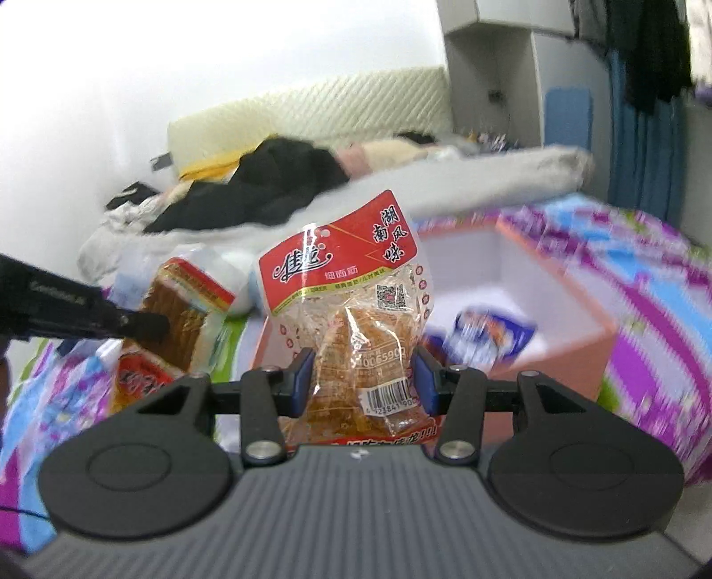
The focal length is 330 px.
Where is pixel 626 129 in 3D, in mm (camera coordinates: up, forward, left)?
(1003, 1546, -1813)

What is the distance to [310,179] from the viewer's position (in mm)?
991

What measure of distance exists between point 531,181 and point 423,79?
4.440 ft

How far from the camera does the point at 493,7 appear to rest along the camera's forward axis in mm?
1213

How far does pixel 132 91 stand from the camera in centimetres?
152.8

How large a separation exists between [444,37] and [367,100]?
2.267 ft

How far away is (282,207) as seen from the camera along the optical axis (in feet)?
2.872

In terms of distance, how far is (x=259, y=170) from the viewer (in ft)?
3.186

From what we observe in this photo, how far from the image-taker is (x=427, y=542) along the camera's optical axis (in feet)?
0.113

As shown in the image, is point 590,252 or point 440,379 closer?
point 440,379

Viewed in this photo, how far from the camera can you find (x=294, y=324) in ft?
0.528

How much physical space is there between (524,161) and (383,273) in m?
0.954

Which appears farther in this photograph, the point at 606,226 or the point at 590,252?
the point at 606,226

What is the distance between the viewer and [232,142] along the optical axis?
175.4 centimetres

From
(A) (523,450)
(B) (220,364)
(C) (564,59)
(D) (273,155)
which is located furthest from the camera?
(C) (564,59)

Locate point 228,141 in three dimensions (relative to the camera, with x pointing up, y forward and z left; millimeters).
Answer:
(804, 1749, 792)

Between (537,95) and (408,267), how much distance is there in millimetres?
1980
